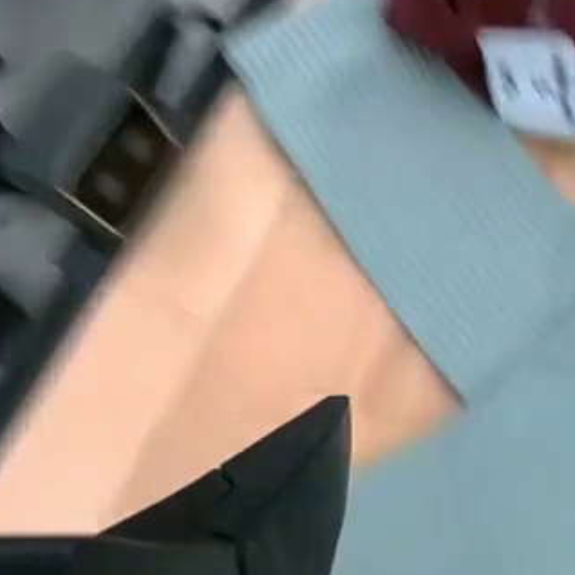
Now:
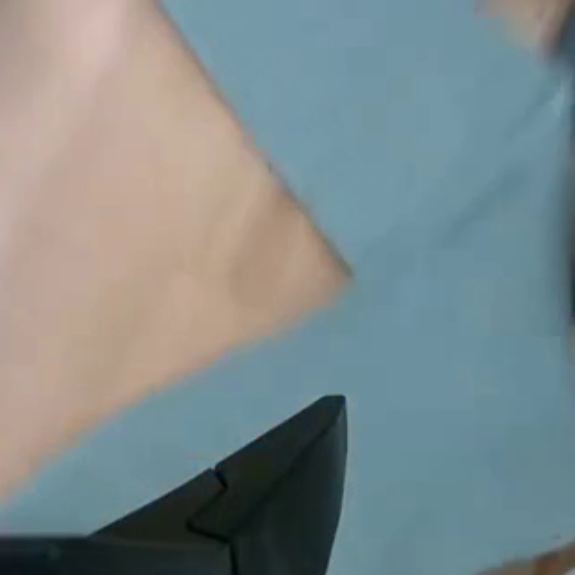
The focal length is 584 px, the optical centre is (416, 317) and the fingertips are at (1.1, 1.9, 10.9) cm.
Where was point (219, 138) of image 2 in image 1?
[353, 291]
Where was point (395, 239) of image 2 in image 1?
[497, 373]
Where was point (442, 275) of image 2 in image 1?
[538, 404]
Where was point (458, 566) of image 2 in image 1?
out of view
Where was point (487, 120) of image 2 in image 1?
[565, 278]
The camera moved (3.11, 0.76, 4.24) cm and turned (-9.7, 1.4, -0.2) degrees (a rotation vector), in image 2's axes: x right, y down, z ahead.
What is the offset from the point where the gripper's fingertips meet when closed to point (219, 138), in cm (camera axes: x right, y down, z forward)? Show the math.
Match in image 1: (353, 291)
Lens distortion: small
With the camera's turn undone = (353, 291) rotated by (9.7, -1.4, 0.2) degrees = (337, 190)
Shift in x = 337 - 219 = 118 px
Pixels from centre = 337 - 416 = -79 px
Depth = (focal length × move right - pixels from centre × move ahead) / shift = (584 × 3.11 - (-79) × 4.24) / 118 = (1816.24 - (-334.96)) / 118 = 2151.2 / 118 = 18.2 cm
Right of the camera = (x - centre x) × depth / focal length = (219 - 416) × 18.2 / 584 = -6.1 cm
Down from the camera = (y - centre y) × depth / focal length = (138 - 317) × 18.2 / 584 = -5.6 cm
From the fingertips = (right, down, depth) - fingertips = (-6.1, -5.6, 18.2) - (1.1, 1.9, 10.9) = (-7.2, -7.5, 7.3) cm
Between the fingers? no
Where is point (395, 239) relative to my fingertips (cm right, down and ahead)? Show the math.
Match in image 1: (497, 373)
Lens distortion: small
With the camera's turn undone = (497, 373) rotated by (9.7, -1.4, 0.2) degrees = (482, 274)
Shift in x = 482 - 395 = 87 px
Pixels from centre = 482 - 416 = 66 px
Depth = (focal length × move right - pixels from centre × move ahead) / shift = (584 × 3.11 - 66 × 4.24) / 87 = (1816.24 - 279.84) / 87 = 1536.4 / 87 = 17.7 cm
Right of the camera = (x - centre x) × depth / focal length = (395 - 416) × 17.7 / 584 = -0.6 cm
Down from the camera = (y - centre y) × depth / focal length = (239 - 317) × 17.7 / 584 = -2.4 cm
From the fingertips = (right, down, depth) - fingertips = (-0.6, -2.4, 17.7) - (1.1, 1.9, 10.9) = (-1.7, -4.3, 6.8) cm
Between the fingers? no
